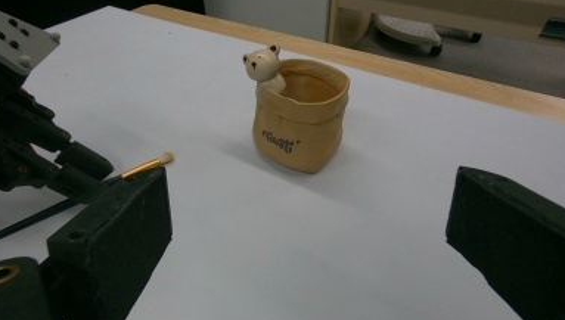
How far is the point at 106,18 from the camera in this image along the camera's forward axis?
1.916 feet

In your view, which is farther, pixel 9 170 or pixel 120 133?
pixel 120 133

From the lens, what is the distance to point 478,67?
5.525 ft

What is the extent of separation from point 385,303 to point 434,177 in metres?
0.132

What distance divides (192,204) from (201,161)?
5.2 cm

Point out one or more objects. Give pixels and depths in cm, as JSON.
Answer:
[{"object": "tan pouch-shaped cup", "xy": [303, 117], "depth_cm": 24.9}]

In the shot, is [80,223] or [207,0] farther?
[207,0]

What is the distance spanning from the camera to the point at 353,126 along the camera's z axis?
13.60 inches

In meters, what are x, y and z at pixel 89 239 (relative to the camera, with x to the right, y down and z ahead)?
(-0.035, 0.015, 0.058)

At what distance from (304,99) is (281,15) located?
141.7cm

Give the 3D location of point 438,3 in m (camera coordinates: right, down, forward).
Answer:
(0.610, -0.611, 1.248)

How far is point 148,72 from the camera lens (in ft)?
1.426

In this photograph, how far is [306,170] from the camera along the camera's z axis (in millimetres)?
288

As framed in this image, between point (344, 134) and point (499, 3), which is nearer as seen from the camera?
point (344, 134)

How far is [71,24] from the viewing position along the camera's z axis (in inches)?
22.32

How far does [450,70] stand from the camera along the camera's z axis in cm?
166.2

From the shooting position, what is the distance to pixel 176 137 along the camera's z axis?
1.091ft

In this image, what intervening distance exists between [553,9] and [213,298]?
4.696ft
